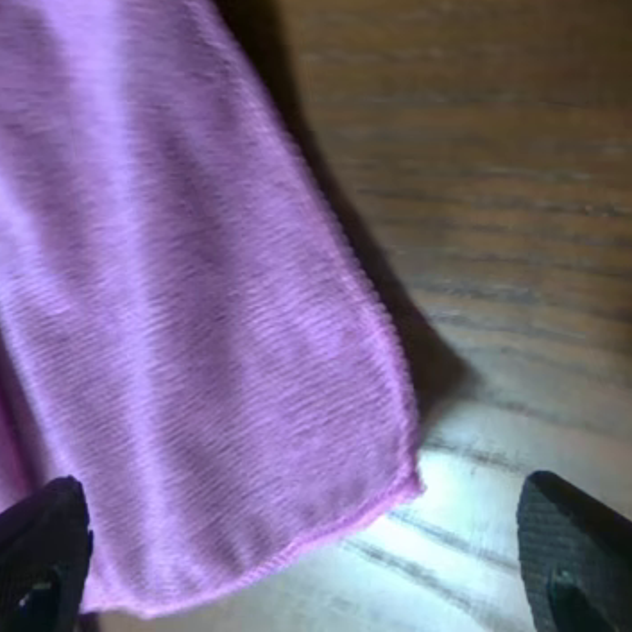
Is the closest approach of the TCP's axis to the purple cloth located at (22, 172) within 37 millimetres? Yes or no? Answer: no
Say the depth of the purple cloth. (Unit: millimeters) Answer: Its depth is about 155 millimetres.
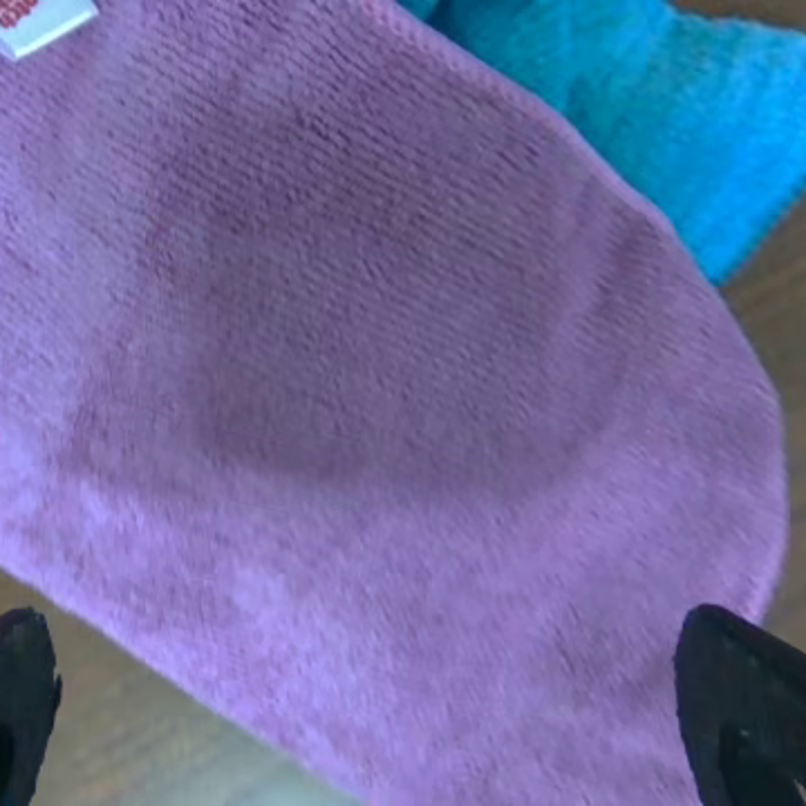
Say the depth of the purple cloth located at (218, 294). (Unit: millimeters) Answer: Its depth is about 140 millimetres.
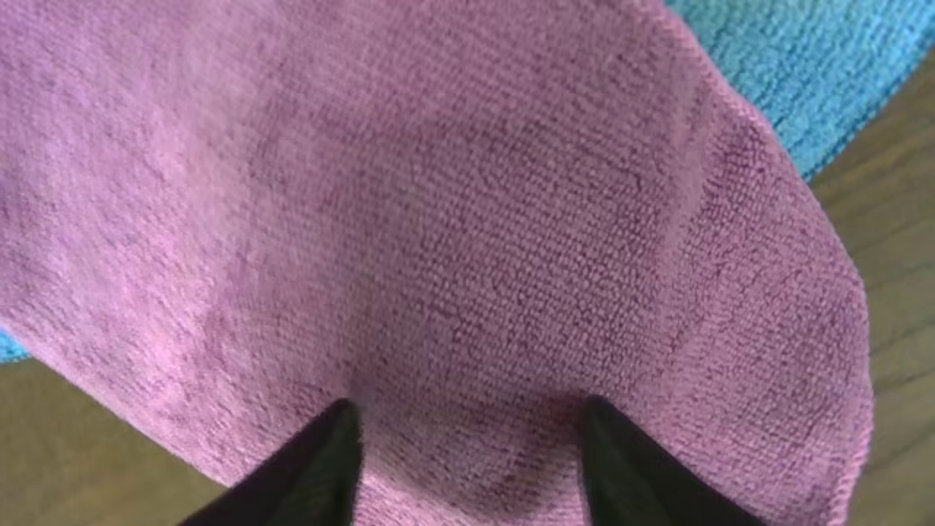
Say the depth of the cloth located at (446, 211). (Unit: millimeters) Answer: Its depth is about 92 millimetres.
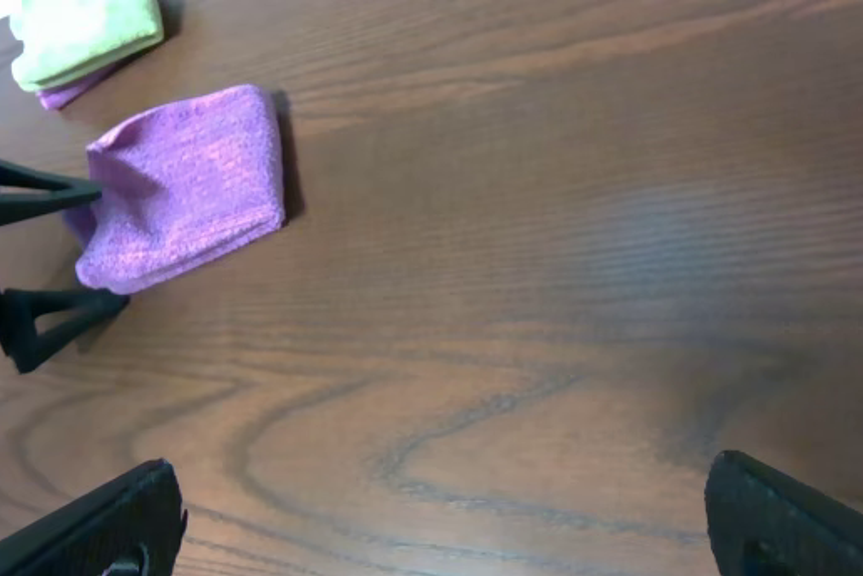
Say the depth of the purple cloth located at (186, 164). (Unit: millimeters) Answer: Its depth is about 372 millimetres.
